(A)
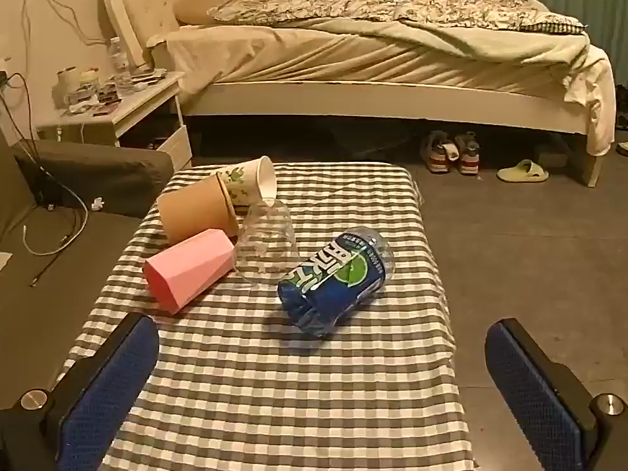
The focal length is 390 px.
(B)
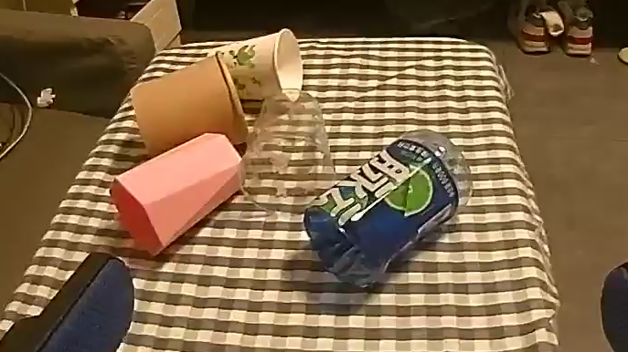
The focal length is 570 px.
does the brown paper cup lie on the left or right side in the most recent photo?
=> Left.
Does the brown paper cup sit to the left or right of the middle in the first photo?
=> Left.
